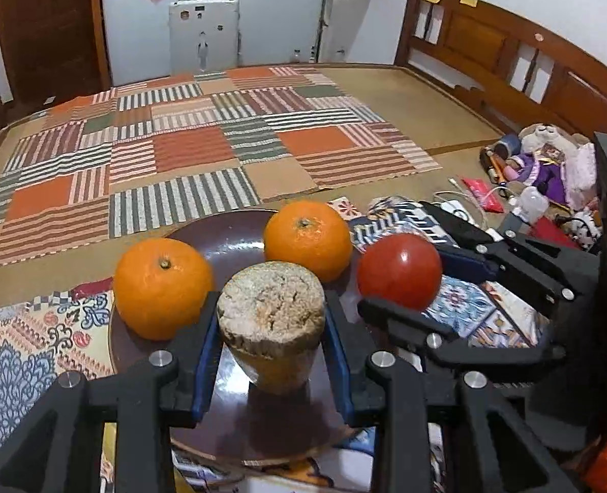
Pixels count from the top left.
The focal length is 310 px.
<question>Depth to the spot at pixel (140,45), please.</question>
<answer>141.9 cm.</answer>
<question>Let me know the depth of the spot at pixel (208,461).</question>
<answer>15.4 cm.</answer>
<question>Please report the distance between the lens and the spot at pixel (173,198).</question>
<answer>56.6 cm.</answer>
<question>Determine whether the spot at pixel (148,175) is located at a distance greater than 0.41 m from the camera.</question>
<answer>Yep.</answer>
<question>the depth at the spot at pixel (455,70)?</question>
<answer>118.2 cm.</answer>
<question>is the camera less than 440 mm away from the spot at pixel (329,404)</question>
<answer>Yep.</answer>
